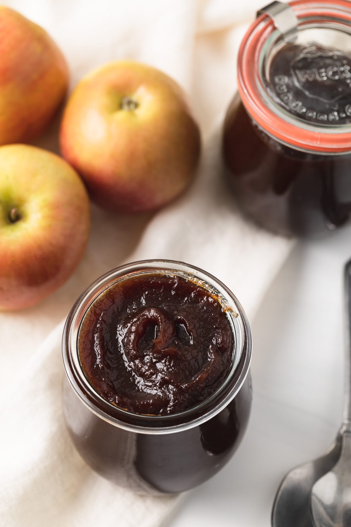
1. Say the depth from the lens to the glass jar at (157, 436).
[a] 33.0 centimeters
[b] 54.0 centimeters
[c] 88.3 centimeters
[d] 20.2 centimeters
[a] 33.0 centimeters
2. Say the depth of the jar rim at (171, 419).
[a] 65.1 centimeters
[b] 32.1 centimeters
[b] 32.1 centimeters
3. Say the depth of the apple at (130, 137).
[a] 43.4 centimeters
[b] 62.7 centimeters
[a] 43.4 centimeters
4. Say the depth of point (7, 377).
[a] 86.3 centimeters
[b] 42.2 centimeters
[b] 42.2 centimeters
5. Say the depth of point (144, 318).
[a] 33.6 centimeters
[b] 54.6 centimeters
[a] 33.6 centimeters
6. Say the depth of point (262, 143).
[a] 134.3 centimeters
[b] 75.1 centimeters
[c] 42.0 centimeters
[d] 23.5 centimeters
[c] 42.0 centimeters
